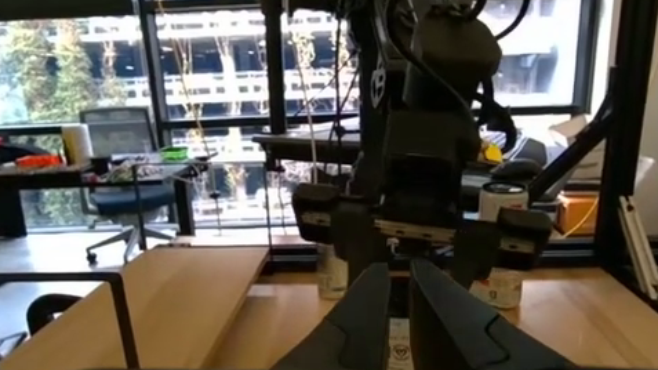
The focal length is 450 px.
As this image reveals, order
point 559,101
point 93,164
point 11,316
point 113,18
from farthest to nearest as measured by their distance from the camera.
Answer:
point 559,101 → point 113,18 → point 11,316 → point 93,164

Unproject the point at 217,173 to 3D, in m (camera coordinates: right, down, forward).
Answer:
(-0.811, -0.082, 3.302)

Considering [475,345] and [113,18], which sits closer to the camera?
[475,345]

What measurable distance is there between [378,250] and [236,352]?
0.254 meters

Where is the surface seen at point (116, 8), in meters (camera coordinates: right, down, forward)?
(-1.376, -1.139, 2.983)

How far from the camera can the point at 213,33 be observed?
3116 mm

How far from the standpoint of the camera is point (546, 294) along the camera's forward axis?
58.0cm

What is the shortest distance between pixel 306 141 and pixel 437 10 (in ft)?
2.790

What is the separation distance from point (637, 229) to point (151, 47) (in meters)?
3.185

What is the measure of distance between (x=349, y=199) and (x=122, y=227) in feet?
9.868

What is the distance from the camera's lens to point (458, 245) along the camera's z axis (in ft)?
0.981

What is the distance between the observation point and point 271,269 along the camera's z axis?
698mm

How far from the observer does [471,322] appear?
0.233 ft

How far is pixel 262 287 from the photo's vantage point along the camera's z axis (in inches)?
25.37

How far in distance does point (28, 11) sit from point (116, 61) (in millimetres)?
583

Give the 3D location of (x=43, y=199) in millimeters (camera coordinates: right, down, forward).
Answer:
(-2012, 105, 3210)

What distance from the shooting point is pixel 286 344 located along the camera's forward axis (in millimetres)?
501

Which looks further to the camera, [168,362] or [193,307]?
[193,307]

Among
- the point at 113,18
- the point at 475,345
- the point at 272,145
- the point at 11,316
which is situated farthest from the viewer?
the point at 113,18

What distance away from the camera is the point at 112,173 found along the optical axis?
201.6 cm

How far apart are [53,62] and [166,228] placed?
1.501 m

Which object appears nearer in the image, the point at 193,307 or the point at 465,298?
the point at 465,298

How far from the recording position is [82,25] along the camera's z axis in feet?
10.181
